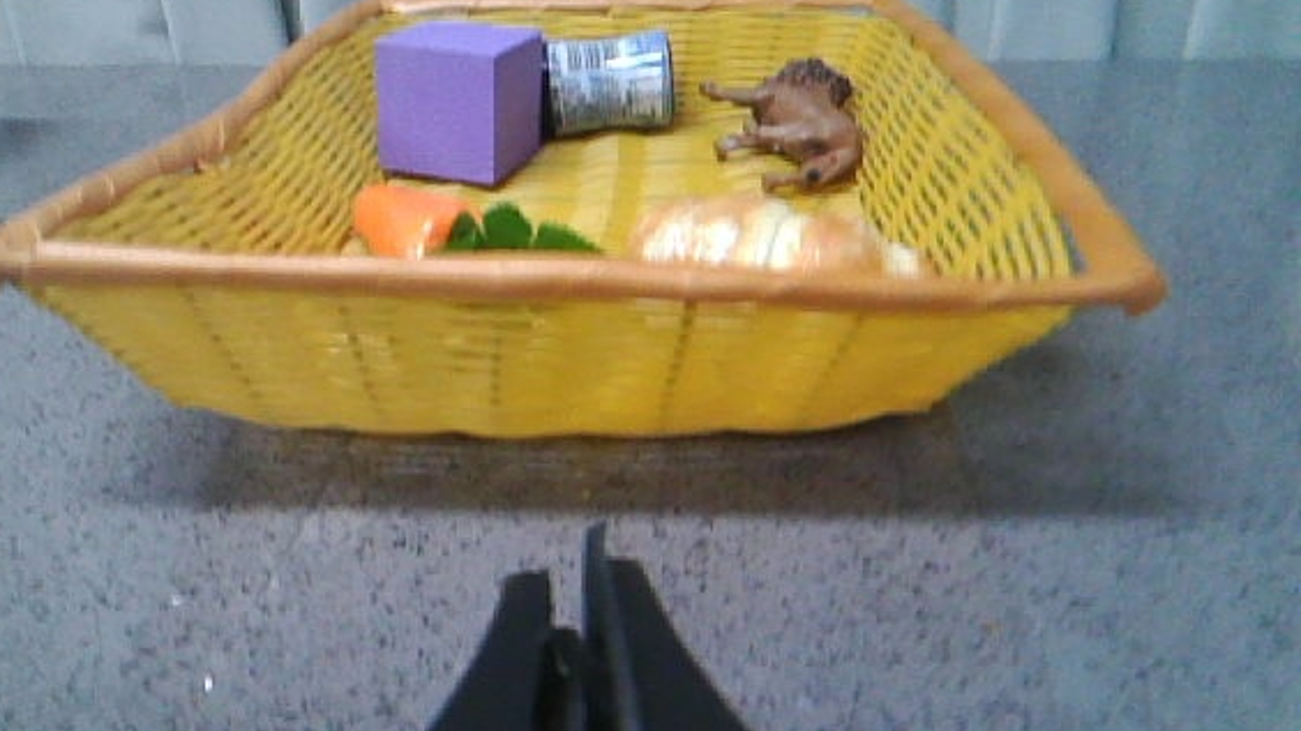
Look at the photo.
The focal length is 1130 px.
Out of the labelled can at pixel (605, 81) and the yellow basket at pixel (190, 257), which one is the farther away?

The labelled can, by depth.

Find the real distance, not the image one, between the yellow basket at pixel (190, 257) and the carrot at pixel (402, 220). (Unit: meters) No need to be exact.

Roughly 0.11 meters in a straight line.

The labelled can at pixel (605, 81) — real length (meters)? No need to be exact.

Probably 0.06 meters.

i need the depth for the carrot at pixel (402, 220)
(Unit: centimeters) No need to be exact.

Close to 38 centimeters.

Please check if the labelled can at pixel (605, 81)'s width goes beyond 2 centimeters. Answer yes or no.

yes

